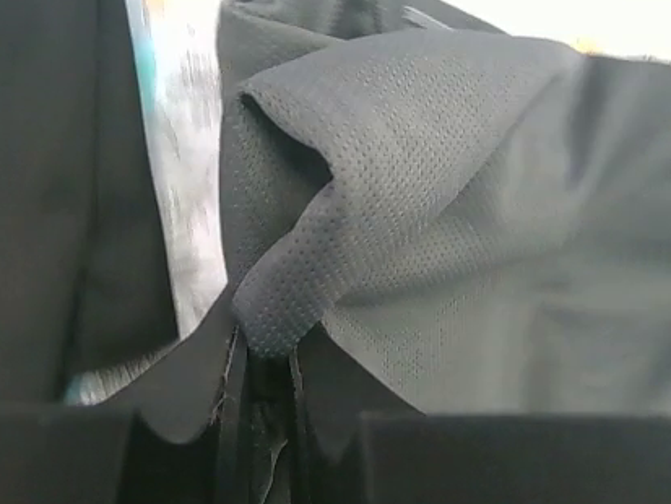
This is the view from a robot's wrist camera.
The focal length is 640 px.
1. the depth at the grey fabric at x=496, y=217?
The depth is 16.4 centimeters.
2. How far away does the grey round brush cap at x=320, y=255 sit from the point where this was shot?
I don't see a grey round brush cap.
